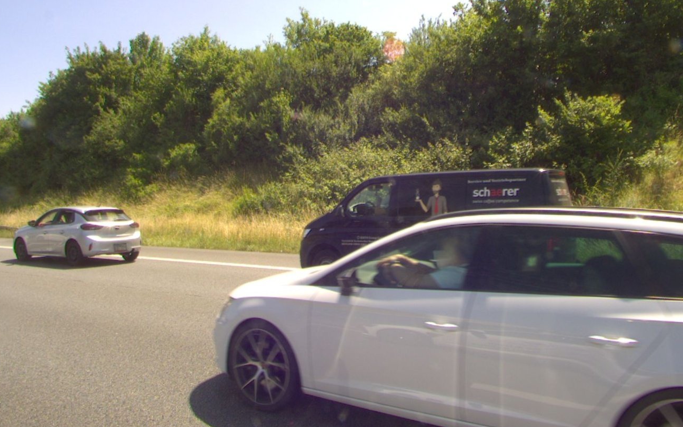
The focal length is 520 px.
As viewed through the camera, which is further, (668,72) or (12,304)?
(668,72)

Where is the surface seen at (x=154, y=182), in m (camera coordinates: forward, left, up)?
(30.76, 11.08, 1.80)

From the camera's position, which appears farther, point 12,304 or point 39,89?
point 39,89

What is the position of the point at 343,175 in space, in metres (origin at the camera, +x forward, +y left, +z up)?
(21.92, -0.10, 1.59)

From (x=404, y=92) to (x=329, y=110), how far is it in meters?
4.42

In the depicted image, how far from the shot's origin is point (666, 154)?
17422mm

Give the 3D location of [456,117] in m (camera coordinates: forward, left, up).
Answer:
(22.77, -5.12, 4.10)

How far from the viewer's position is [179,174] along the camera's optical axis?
98.4 ft

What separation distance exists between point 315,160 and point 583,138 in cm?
1219

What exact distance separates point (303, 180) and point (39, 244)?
1294 centimetres

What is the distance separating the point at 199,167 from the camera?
29573 millimetres

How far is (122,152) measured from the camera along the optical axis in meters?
33.7

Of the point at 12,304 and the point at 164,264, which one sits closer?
the point at 12,304

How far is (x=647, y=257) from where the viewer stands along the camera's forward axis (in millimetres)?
2557

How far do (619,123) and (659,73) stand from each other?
642cm

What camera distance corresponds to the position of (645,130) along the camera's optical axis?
19.0 m

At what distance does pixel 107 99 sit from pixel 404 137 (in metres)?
23.5

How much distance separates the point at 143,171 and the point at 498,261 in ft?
100

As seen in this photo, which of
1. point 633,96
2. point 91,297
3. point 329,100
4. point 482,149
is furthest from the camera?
point 329,100

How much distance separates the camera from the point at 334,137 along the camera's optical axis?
25406 mm

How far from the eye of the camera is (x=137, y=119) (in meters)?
36.0

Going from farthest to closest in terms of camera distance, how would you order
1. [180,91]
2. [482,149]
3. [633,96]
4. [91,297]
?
[180,91] → [633,96] → [482,149] → [91,297]

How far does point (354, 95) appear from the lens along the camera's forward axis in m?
26.8
